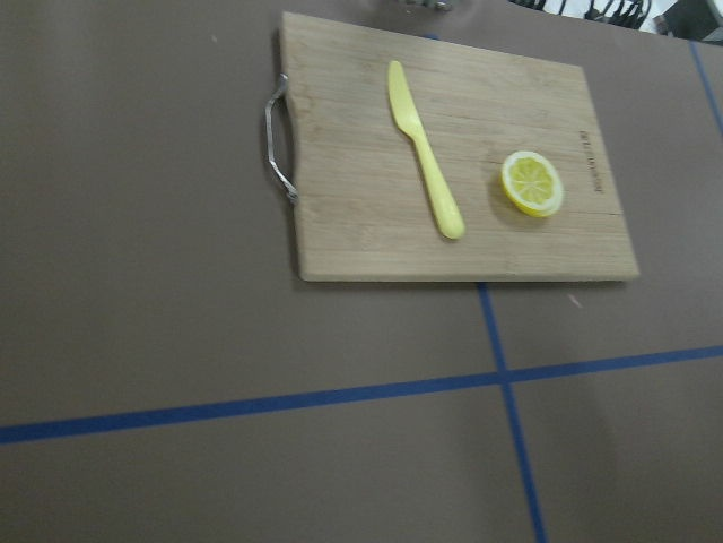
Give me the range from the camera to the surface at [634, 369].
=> 48.5 centimetres
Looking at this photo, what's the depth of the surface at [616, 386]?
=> 47.2 centimetres
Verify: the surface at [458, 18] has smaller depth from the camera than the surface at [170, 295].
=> no
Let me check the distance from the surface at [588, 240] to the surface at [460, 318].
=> 15.7 centimetres
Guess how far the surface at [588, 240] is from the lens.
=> 49.5 centimetres
